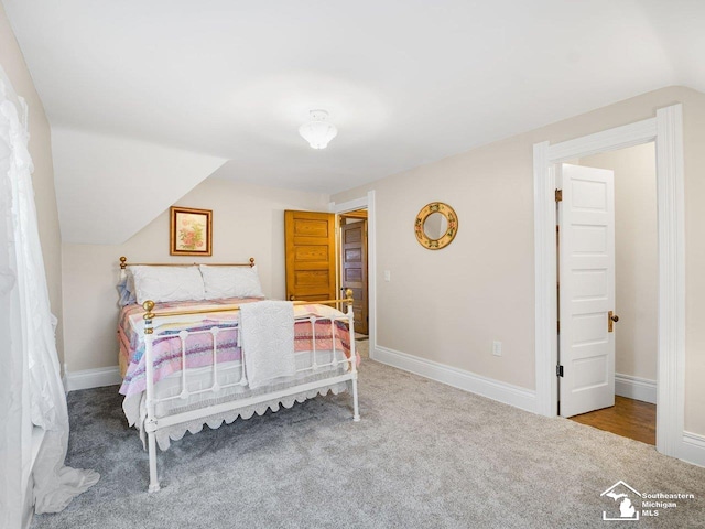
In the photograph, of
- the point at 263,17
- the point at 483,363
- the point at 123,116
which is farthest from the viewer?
the point at 483,363

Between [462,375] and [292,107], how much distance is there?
2.79 meters

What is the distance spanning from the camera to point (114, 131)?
2.77 metres

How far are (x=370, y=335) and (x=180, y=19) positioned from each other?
3744 mm

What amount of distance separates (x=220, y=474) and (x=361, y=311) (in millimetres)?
4079

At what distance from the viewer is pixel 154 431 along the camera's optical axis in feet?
6.35

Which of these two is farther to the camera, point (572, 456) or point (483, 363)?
point (483, 363)

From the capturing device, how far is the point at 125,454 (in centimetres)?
221

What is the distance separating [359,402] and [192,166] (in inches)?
108

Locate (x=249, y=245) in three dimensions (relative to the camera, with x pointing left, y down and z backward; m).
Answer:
(1.35, -0.25, -4.52)

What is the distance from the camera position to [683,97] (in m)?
2.04

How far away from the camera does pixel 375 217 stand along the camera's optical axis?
4.40m

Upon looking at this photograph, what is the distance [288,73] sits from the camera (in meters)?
1.95

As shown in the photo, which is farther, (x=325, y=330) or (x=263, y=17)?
(x=325, y=330)

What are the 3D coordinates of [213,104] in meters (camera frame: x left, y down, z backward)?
(0.93, -1.08, -2.31)

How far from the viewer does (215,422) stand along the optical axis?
2193 millimetres

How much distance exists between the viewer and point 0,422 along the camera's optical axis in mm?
1045

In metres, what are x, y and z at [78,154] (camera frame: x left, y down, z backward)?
(2.31, -0.92, -2.90)

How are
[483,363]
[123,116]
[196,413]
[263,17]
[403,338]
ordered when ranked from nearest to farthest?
[263,17], [196,413], [123,116], [483,363], [403,338]

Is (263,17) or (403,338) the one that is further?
(403,338)

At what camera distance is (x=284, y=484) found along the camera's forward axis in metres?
1.90

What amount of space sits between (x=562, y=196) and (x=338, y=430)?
247 cm

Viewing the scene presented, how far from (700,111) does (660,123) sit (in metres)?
0.17
